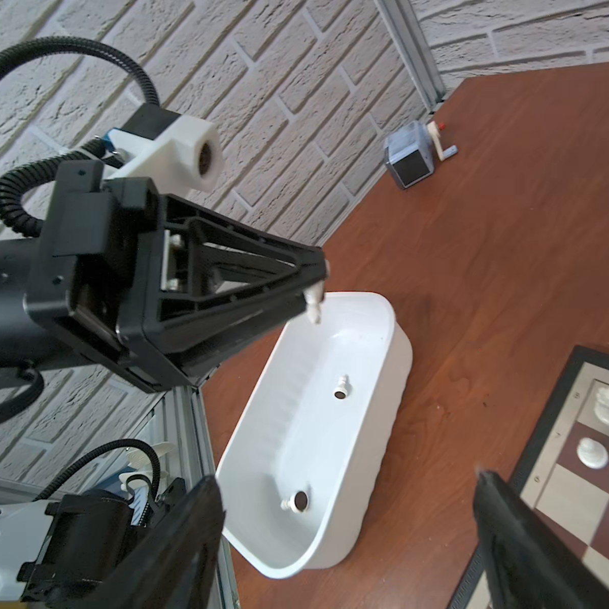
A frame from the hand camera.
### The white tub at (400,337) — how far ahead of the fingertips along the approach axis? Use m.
0.218 metres

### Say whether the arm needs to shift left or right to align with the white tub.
right

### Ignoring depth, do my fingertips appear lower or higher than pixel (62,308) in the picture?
lower

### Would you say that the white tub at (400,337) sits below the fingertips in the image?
no

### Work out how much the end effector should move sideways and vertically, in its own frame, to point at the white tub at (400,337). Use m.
0.054 metres to the right and 0.094 metres down

